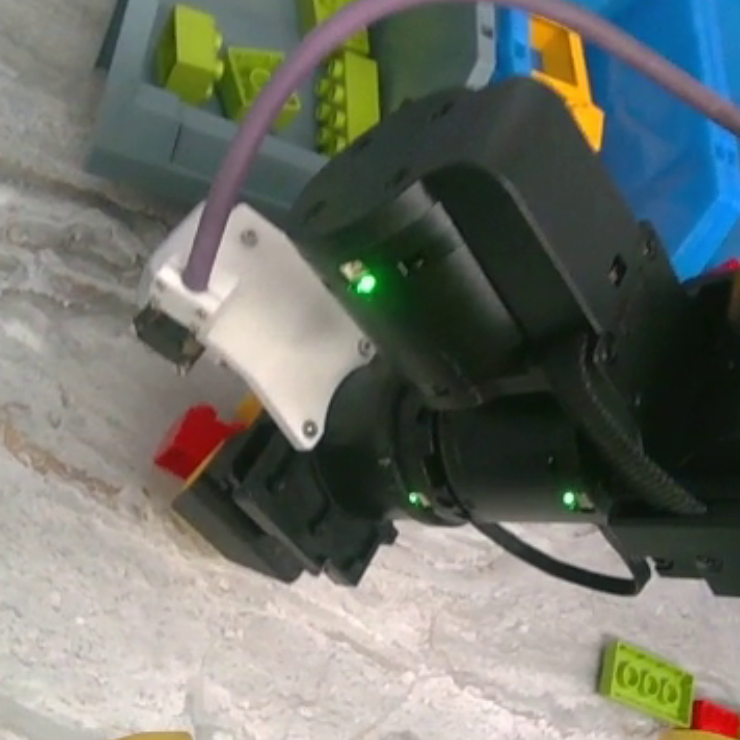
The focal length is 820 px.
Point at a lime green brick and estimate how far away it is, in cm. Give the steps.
Position in the image: (641, 680)
Edges: (638, 708), (658, 660)
Span in pixels = √((658 − 638)² + (708 − 660)²) = 52 px
Actual span ≈ 3.0 cm
Distance = focal length × actual span ÷ span in pixels = 820 × 3.0 ÷ 52 = 47.3 cm
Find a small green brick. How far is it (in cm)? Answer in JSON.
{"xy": [248, 67], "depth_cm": 40.6}
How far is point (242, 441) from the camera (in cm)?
28.7
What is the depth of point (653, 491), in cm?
18.7
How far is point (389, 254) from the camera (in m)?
0.181
